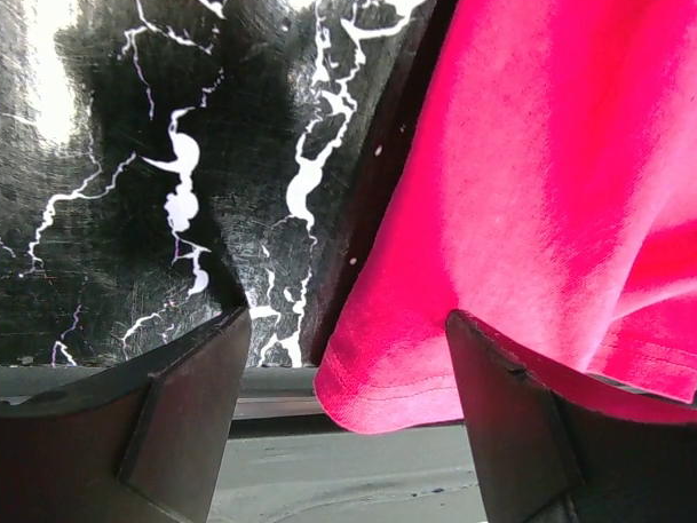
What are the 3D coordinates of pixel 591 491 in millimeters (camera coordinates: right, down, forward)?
(34, 32, 62)

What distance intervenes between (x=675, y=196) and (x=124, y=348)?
20.6cm

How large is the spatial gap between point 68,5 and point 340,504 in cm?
25.0

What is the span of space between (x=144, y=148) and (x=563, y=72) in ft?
0.359

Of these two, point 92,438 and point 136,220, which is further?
point 136,220

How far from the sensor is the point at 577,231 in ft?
0.464

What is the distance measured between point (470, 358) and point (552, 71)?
0.258 ft

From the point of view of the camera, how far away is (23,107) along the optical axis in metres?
0.098

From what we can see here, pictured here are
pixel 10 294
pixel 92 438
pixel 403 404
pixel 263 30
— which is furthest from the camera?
pixel 403 404

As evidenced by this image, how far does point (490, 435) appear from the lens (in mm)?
104

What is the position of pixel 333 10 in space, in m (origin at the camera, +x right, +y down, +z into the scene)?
(-0.003, -0.058, 0.103)

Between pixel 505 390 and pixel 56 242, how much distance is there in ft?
0.389

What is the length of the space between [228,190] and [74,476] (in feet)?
0.260

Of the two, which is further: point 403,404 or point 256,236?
point 403,404

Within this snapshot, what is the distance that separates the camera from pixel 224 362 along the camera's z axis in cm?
12.2

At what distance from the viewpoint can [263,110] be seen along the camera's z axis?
0.113 m

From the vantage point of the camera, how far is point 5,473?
0.050m

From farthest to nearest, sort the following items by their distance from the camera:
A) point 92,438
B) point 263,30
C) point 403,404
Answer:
point 403,404, point 263,30, point 92,438

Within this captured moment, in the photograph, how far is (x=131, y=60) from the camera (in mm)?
98

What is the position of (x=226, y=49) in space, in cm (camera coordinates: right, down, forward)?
(-2.8, -4.9, 10.2)

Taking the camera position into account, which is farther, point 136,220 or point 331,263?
point 331,263

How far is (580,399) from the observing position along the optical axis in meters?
0.069

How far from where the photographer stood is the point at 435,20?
0.364 ft
